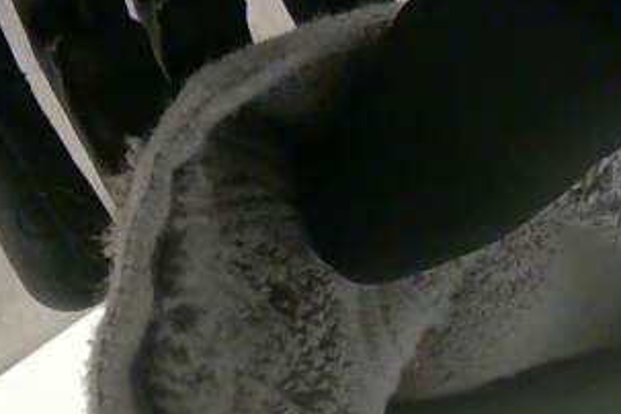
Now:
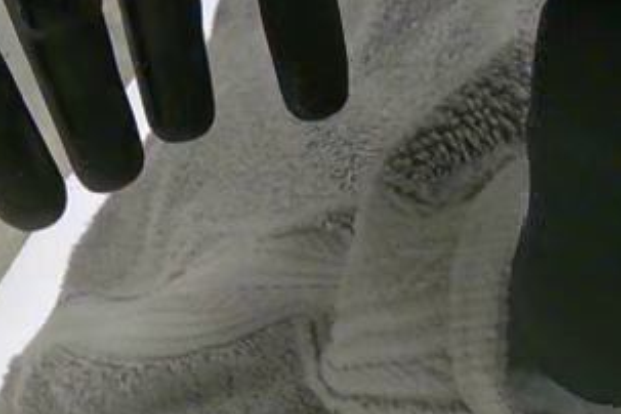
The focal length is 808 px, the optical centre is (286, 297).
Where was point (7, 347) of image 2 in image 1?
out of view
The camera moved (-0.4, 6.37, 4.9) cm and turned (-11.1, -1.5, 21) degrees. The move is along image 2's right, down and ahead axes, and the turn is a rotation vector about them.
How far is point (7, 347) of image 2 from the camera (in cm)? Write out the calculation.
In image 1: out of view, so can't triangulate
Depth by eye: about 52.5 cm
